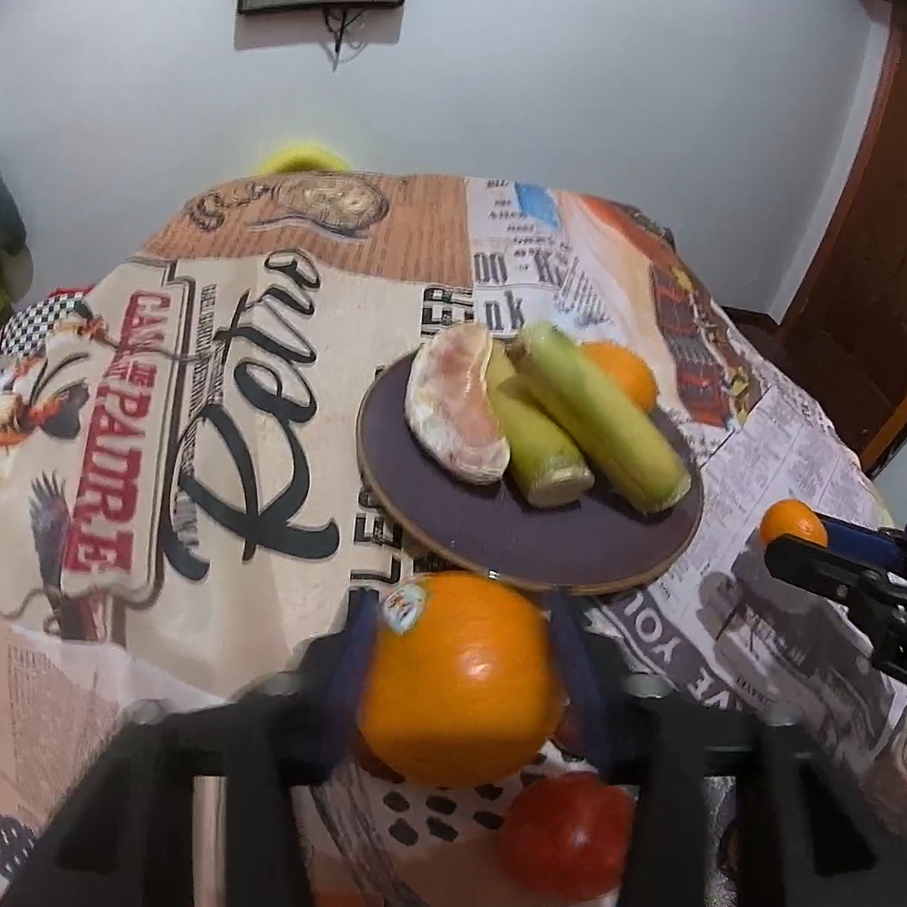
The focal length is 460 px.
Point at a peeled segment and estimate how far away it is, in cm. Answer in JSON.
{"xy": [450, 418], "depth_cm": 22.9}
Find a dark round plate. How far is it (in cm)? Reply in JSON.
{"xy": [595, 542], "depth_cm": 21.7}
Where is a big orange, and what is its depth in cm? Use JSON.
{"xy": [463, 697], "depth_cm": 9.7}
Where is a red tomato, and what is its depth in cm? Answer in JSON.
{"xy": [566, 832], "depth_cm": 10.5}
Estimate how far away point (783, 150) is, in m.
1.11
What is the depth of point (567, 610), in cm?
10.4
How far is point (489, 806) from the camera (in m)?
0.14
